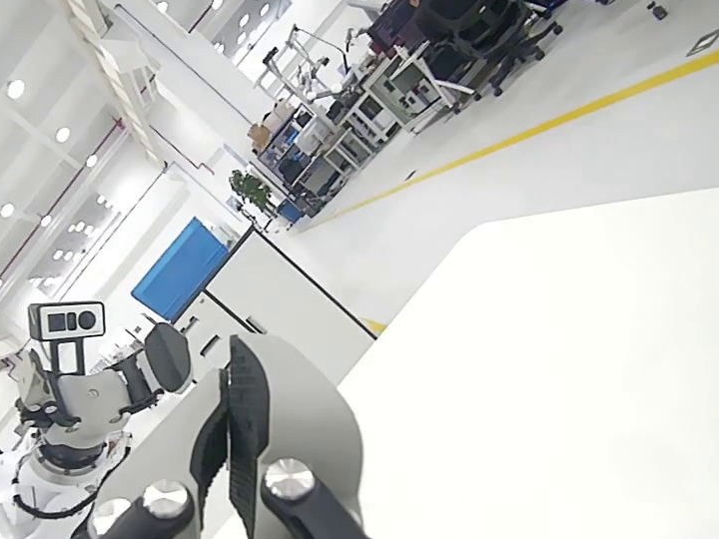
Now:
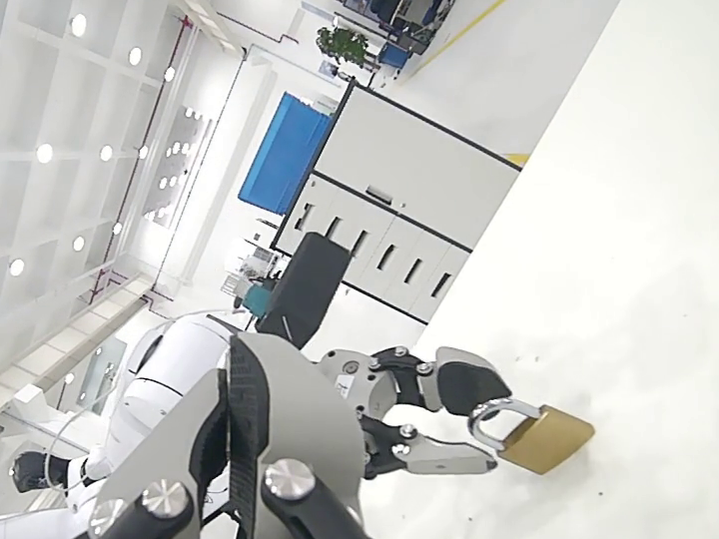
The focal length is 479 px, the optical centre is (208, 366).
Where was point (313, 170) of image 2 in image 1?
[204, 289]
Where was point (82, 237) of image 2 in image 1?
out of view
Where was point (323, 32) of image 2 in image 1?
[236, 173]
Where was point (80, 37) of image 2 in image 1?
[13, 99]
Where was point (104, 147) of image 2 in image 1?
[6, 204]
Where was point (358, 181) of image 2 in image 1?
[241, 309]
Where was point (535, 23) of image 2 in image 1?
[393, 222]
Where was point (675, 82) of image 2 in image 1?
[482, 323]
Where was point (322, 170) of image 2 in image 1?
[212, 291]
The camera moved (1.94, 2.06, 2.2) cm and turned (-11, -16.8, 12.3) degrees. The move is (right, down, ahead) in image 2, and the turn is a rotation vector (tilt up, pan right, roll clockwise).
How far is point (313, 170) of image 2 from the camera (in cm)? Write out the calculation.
Match in image 1: (204, 289)
Lens distortion: small
Corrected for the turn = (204, 289) rotated by (11, 16.8, -12.3) degrees = (322, 173)
Shift in x = 322 - 313 = 9 px, too small to triangulate
Estimated depth: about 207.3 cm
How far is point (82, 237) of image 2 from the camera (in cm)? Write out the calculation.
Match in image 1: out of view, so can't triangulate
Estimated depth: about 576.8 cm
